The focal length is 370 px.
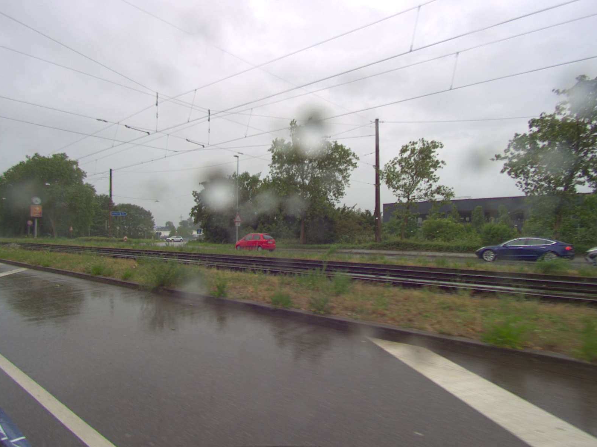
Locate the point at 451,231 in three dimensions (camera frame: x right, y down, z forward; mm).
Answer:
(15826, 792, 39226)

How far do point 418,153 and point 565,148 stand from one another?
9944 mm

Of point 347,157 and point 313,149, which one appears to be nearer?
point 313,149

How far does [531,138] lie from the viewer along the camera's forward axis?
27320mm

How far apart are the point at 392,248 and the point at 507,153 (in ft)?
36.2

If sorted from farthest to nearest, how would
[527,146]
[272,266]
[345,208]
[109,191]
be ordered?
[109,191]
[345,208]
[527,146]
[272,266]

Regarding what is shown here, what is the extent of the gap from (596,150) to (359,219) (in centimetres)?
2480

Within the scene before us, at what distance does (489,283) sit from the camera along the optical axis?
11.3m

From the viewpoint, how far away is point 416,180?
30.6 meters

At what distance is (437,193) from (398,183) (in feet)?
10.9

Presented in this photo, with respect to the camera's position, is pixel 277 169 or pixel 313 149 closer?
pixel 313 149

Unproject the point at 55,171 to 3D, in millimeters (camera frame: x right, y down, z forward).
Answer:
(-51579, -10712, 76957)

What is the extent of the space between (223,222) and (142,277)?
157ft

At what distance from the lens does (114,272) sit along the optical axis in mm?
10827

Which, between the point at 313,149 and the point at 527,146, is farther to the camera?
the point at 313,149

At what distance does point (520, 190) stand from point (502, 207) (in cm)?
6307

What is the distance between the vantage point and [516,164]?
83.5 feet

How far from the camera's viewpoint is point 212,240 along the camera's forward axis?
60.9 metres

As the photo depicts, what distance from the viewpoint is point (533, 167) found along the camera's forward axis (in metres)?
25.0

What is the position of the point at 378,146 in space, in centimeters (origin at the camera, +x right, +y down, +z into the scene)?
(720, -680, 3414)

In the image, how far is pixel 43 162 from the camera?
3025 inches

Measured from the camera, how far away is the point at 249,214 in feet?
174

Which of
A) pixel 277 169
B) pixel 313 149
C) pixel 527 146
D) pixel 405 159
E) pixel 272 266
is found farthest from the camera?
pixel 277 169
